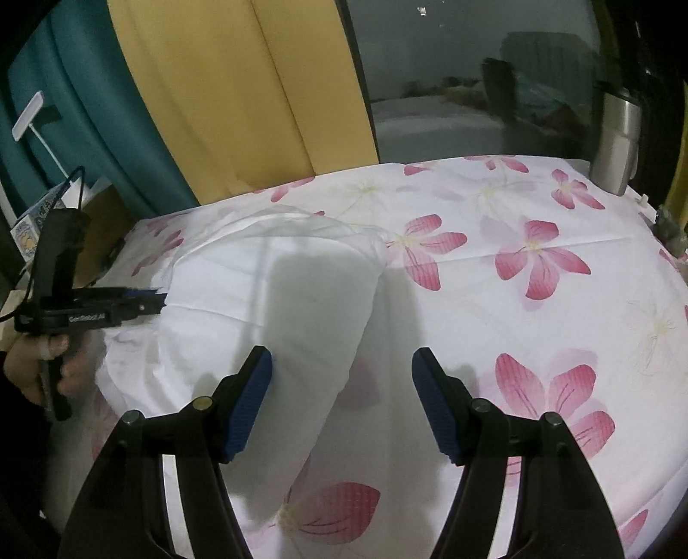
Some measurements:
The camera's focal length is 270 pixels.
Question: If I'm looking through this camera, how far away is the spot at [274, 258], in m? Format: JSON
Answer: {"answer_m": 0.163}

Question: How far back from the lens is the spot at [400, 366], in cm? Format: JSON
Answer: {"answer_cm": 15.2}

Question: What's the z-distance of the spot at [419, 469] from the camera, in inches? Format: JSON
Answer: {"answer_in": 4.2}

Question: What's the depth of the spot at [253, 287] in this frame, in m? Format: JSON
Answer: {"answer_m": 0.156}

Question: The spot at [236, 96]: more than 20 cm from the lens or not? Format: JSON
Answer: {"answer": true}

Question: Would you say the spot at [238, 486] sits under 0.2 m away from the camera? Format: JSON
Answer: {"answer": true}

